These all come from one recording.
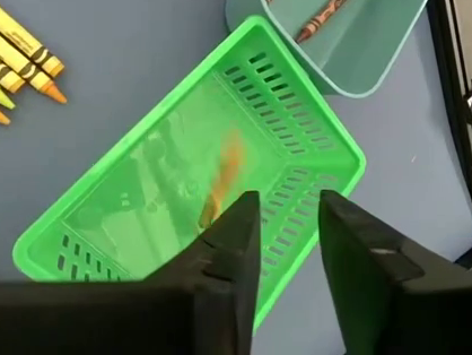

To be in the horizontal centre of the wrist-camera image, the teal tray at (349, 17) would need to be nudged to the left.
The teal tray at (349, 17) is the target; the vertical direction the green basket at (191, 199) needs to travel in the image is up.
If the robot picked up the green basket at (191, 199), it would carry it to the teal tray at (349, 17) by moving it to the right in the frame.
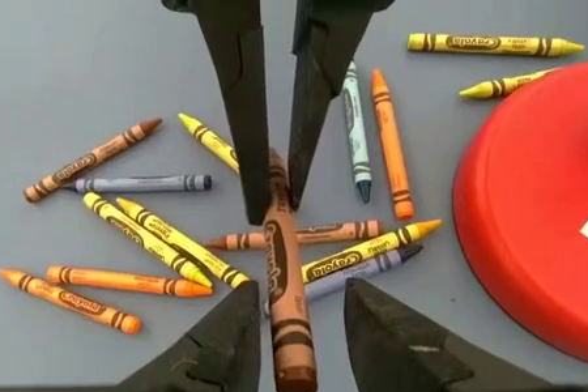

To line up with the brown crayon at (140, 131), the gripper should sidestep left.
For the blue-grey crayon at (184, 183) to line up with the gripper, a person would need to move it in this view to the right.
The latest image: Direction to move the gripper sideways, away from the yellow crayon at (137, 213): right.
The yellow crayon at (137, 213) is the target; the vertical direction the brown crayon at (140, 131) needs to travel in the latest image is down.
